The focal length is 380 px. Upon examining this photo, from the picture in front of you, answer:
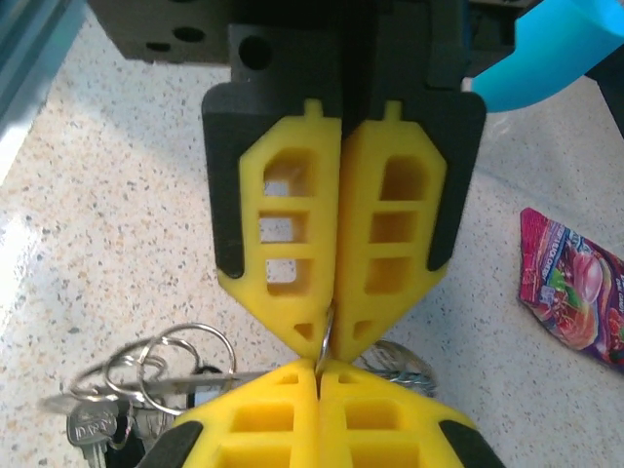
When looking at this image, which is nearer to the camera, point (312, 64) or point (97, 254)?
point (312, 64)

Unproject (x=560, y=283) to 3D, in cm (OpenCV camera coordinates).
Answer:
(21.9, 4.0, 33.6)

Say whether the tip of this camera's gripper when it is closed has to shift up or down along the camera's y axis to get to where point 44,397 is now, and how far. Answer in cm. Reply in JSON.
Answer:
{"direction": "down", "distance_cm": 4.5}

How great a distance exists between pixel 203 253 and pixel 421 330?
17.0cm

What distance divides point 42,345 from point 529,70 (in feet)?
1.172

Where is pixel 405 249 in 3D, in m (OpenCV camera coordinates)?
(0.021, 0.003, 0.086)

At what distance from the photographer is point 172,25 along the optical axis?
7.2cm

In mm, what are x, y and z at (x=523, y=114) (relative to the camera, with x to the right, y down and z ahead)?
(275, -162, 497)

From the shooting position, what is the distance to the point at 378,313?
0.091 metres

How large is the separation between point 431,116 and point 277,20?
0.035m

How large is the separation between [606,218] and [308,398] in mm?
530

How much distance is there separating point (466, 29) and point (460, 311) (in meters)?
0.270

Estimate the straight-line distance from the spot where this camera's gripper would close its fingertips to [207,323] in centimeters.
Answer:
15.6

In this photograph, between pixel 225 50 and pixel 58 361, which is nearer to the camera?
pixel 225 50

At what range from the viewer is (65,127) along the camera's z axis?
0.834 feet

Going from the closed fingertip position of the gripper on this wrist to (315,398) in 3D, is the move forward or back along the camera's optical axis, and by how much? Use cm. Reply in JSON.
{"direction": "back", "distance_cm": 2.2}

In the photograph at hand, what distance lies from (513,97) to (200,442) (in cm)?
33.4

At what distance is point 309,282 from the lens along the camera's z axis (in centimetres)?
8.6

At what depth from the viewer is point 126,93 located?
28.4cm

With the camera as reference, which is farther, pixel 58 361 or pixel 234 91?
pixel 58 361

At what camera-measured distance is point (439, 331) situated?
294mm

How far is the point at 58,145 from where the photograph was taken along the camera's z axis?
24.7 cm

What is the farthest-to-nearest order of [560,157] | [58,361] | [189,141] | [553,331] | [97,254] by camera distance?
[560,157], [553,331], [189,141], [97,254], [58,361]

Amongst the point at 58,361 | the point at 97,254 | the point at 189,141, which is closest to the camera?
the point at 58,361

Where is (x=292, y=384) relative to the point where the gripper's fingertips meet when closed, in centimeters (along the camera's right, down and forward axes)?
(-0.5, -0.5, -1.7)

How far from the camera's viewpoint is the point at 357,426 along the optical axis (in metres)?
0.072

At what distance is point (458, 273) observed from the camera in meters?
0.328
